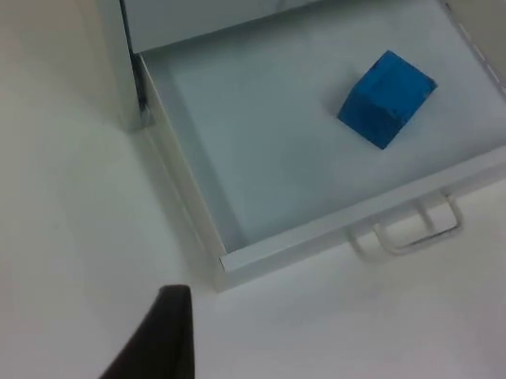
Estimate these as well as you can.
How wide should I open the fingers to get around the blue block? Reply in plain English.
Approximately 6.7 centimetres.
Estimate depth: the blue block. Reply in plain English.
Depth: 45.5 centimetres.
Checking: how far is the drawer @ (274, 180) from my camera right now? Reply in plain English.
Its depth is about 48.1 centimetres.
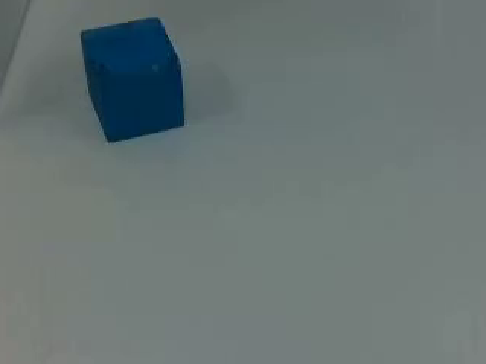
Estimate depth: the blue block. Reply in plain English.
Depth: 52.8 centimetres.
